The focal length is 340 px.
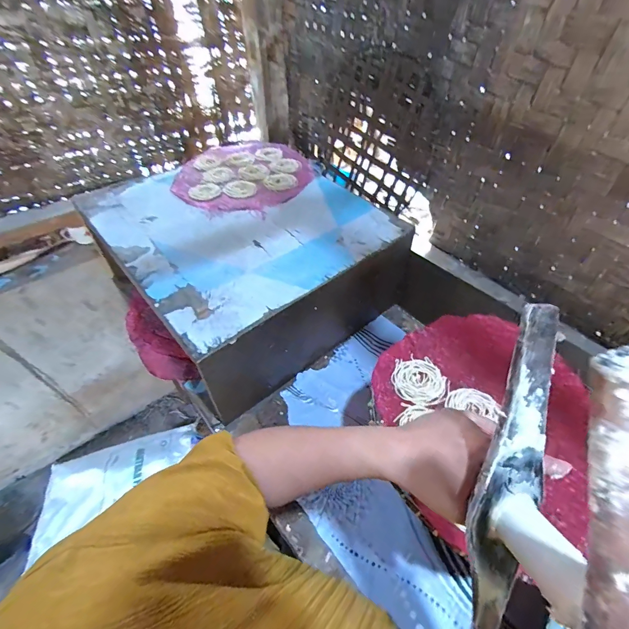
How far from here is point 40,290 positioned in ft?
3.01

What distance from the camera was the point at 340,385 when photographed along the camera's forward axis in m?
0.74

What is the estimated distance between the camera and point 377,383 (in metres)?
0.51

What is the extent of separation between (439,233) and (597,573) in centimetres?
85.5

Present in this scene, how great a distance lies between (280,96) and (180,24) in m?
0.32

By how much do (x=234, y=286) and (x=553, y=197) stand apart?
62.4cm

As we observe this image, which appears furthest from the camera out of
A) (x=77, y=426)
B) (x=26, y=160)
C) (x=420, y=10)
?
(x=77, y=426)

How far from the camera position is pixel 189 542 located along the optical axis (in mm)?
221

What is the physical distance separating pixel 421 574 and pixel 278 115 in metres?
1.24

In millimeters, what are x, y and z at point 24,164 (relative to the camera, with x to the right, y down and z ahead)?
(-740, -383, 867)

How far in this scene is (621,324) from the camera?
26.32 inches

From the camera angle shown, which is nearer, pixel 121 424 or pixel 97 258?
pixel 97 258

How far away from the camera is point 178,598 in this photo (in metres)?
0.20

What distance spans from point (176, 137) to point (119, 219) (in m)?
0.47

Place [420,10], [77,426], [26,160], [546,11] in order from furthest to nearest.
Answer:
[77,426]
[26,160]
[420,10]
[546,11]

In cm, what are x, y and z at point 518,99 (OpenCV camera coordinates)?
(36.9, -38.8, 61.4)

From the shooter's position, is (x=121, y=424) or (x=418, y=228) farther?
(x=121, y=424)

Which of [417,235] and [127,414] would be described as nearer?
[417,235]

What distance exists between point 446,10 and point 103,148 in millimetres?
894

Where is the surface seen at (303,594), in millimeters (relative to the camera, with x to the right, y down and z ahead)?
(-9, 227, 275)

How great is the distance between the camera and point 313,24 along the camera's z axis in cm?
89.0

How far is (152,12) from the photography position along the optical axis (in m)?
0.84

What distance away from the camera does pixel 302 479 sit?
1.089 feet
